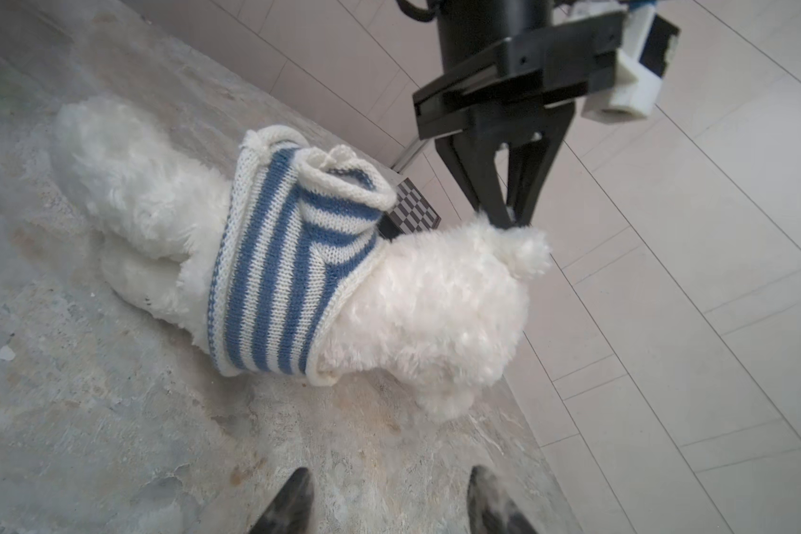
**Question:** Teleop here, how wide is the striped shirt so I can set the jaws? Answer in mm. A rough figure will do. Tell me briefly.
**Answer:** The physical width of the striped shirt comes out to 75 millimeters.

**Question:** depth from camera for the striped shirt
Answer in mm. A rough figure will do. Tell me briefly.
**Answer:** In camera coordinates, the striped shirt has a depth of 164 millimeters.

